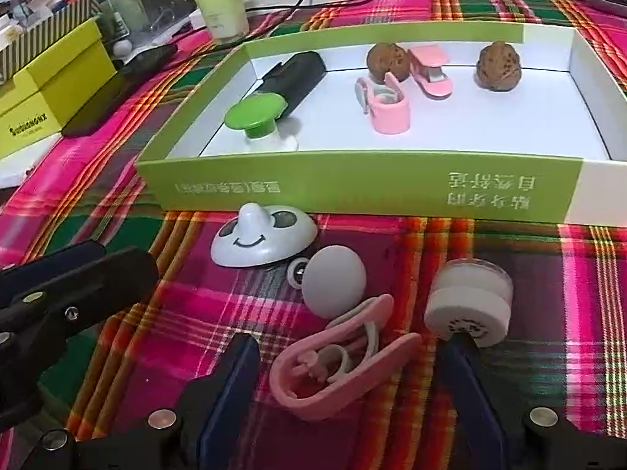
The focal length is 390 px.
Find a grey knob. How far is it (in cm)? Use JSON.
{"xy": [334, 280], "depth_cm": 13.0}
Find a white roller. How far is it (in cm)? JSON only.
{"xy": [468, 304], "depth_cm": 10.8}
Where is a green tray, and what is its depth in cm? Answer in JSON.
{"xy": [364, 190], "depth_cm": 15.7}
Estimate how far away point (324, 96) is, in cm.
24.3
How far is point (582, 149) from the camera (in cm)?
17.1
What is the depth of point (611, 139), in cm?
16.1
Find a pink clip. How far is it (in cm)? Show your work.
Location: (339, 370)
Endpoints: (323, 330), (364, 393)
Size in the image = √((364 − 323)² + (393 − 330)²) = 75 px
Actual size ≈ 2.3 cm
Distance from the camera = focal length × actual size / size in the image = 390 × 2.3 / 75 = 12.0 cm
